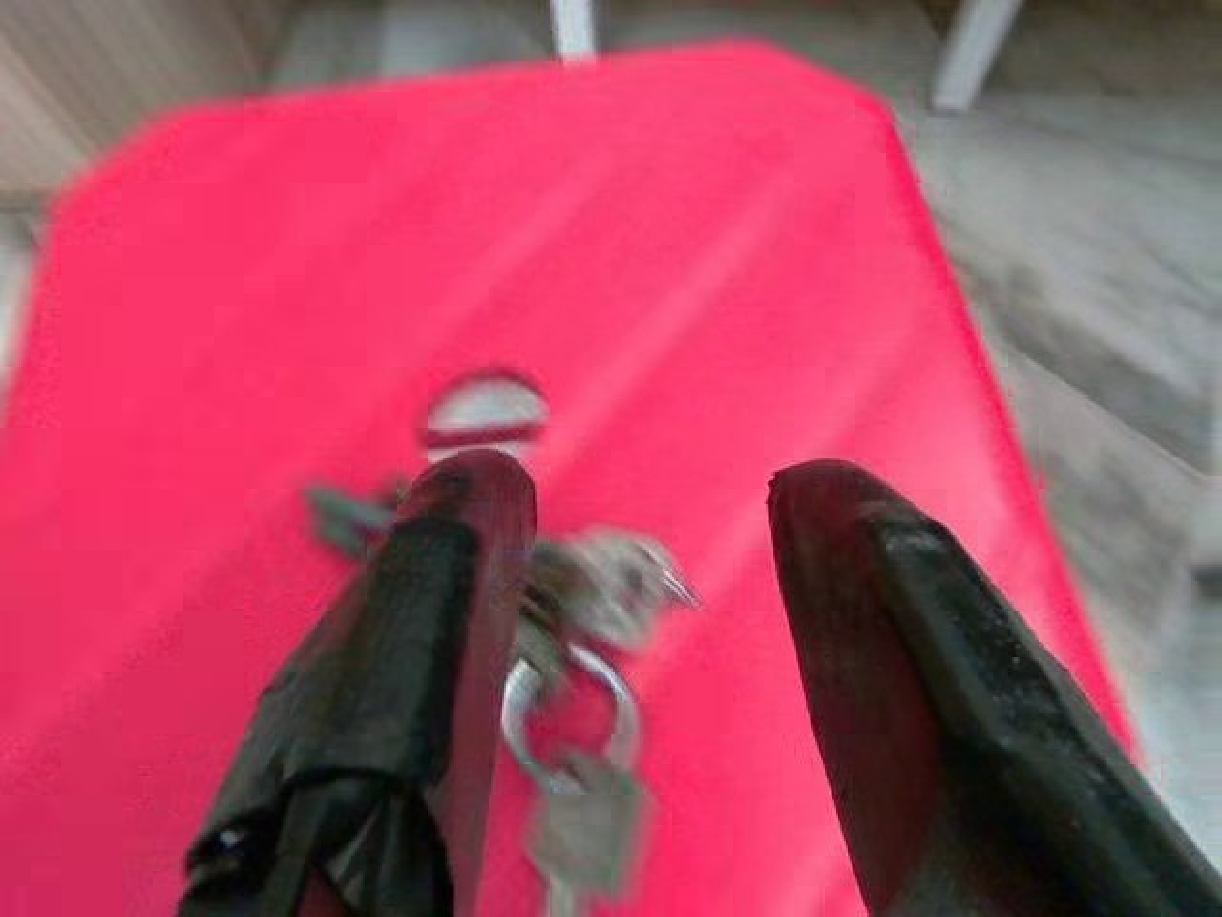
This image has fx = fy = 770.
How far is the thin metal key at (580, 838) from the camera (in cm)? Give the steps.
Actual span ≈ 2.0 cm
Endpoints: (531, 825), (634, 853)
Span in the image = √((634 − 531)² + (853 − 825)²) = 107 px
Distance from the camera = focal length × actual span / span in the image = 770 × 2.0 / 107 = 14.4 cm
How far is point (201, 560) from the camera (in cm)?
17.6
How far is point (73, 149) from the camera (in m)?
0.651
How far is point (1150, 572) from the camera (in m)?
0.608
